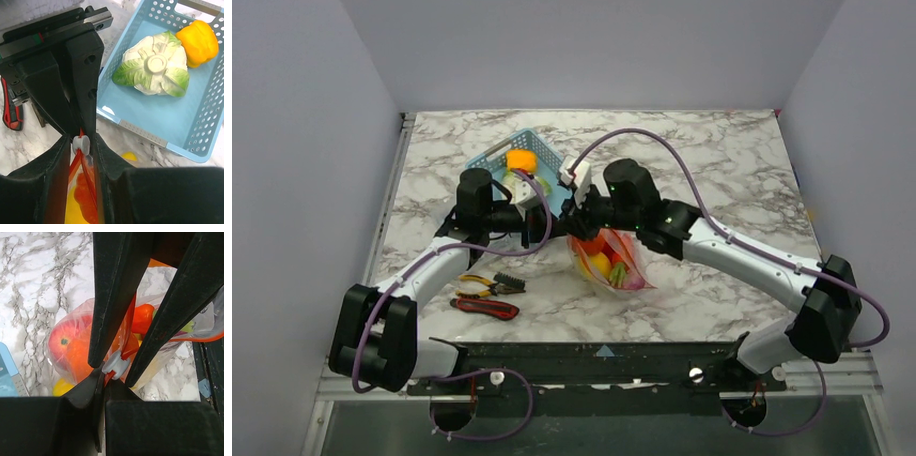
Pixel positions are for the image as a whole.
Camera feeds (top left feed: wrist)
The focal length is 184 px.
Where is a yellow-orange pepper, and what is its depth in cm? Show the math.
Position in the image: (197, 41)
Edge pixels: (190, 24), (206, 61)
Apparent size = √((206 - 190)² + (61 - 24)²) = 40 px
Actual size ≈ 8.0 cm
Distance from the camera = focal length × actual size / apparent size = 184 × 8.0 / 40 = 36.8 cm
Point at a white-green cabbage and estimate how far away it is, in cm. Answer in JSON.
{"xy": [152, 65], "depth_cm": 31.7}
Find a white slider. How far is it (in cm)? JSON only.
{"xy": [81, 145], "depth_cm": 14.9}
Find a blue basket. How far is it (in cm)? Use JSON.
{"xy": [162, 121], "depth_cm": 37.3}
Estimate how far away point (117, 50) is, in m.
0.333
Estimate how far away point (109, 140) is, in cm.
36.6
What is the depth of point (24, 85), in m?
0.103
